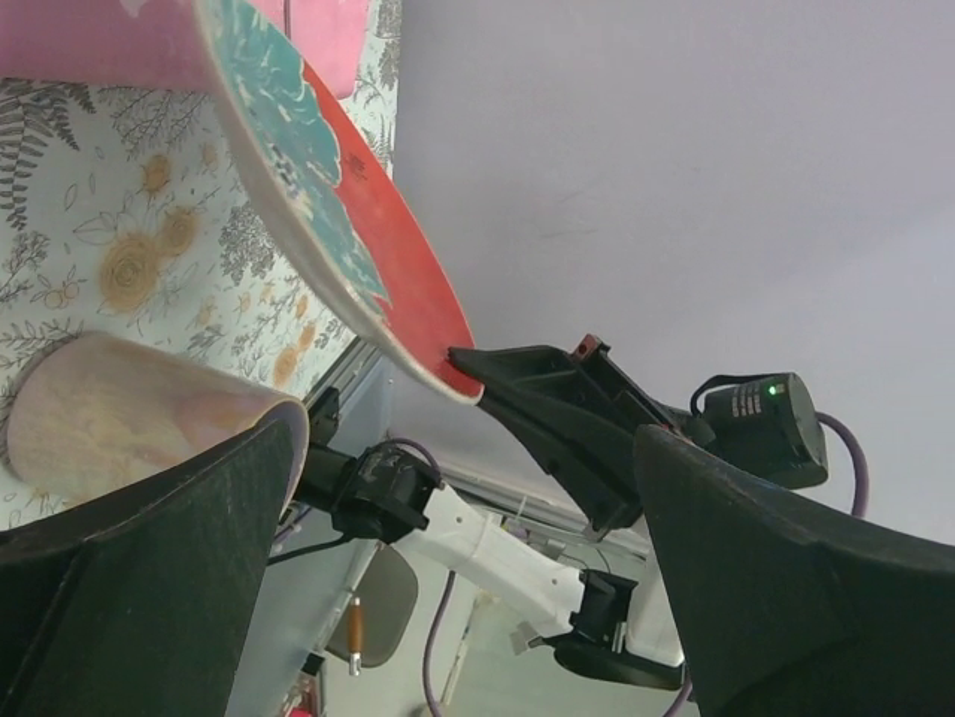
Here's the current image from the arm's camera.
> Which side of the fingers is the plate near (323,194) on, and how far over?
That's 6.8 cm left.
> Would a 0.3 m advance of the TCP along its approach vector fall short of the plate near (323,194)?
no
